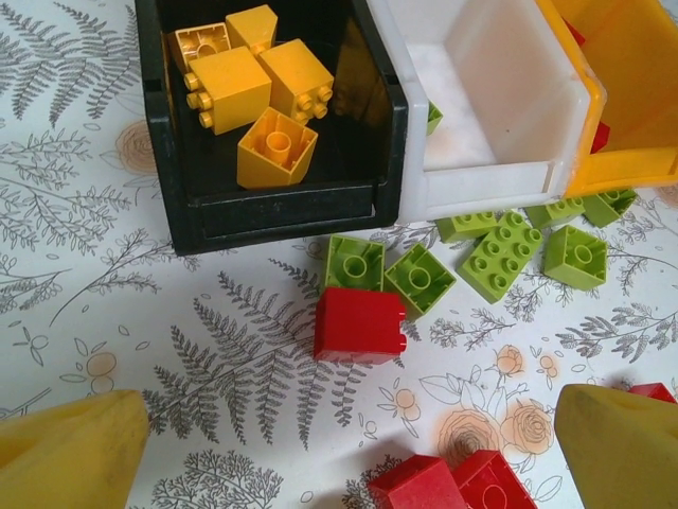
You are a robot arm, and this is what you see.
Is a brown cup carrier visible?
no
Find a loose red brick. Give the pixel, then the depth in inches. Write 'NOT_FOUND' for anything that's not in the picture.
358,323, 8.0 inches
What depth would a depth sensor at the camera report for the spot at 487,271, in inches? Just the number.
10.2
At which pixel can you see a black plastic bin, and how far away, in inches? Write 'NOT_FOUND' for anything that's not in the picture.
275,207, 8.2 inches
